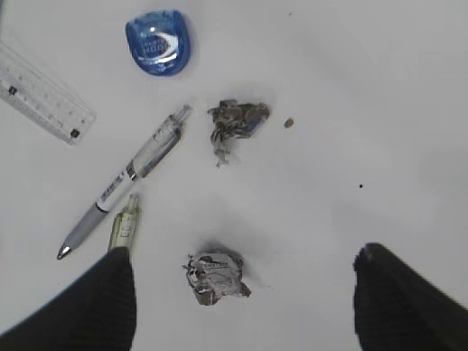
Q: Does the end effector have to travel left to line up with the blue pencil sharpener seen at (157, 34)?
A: Yep
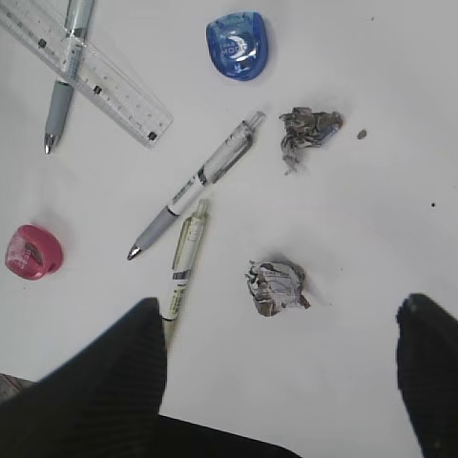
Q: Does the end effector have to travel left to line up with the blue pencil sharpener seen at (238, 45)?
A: Yep
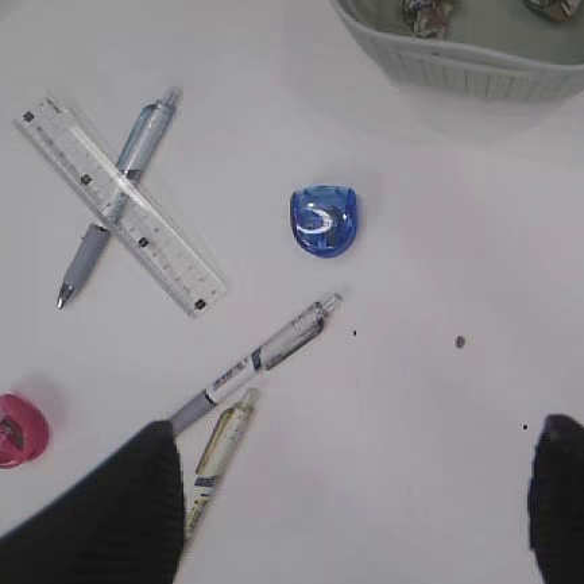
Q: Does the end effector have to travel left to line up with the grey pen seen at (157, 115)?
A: Yep
